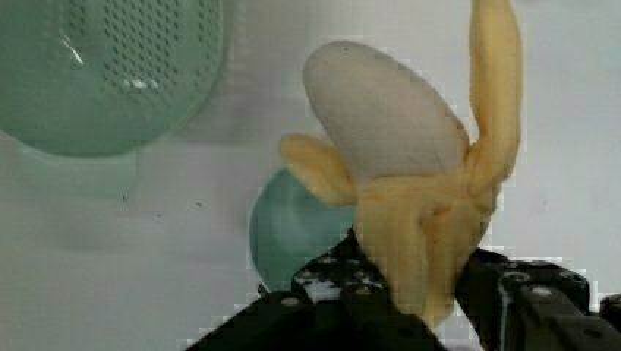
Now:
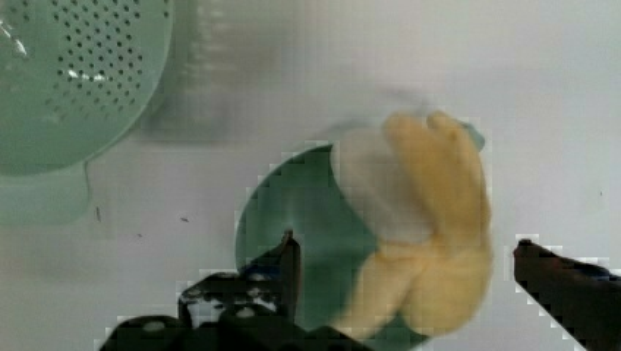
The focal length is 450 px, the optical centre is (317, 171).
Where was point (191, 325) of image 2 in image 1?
on the gripper
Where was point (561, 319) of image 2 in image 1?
on the gripper
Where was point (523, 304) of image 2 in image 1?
hidden
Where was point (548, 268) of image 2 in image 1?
on the gripper
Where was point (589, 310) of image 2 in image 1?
on the gripper
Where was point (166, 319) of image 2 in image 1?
on the gripper
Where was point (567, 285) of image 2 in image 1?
on the gripper
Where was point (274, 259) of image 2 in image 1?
on the gripper
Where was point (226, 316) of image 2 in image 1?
on the gripper
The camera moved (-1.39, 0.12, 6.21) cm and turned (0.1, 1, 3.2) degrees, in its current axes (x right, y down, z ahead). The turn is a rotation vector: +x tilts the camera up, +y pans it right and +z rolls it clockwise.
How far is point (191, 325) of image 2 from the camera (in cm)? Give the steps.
Match in image 1: it moves with the camera, so can't triangulate
Depth ≈ 10.4 cm
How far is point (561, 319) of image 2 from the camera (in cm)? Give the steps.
Match in image 1: it moves with the camera, so can't triangulate
Depth ≈ 14.0 cm
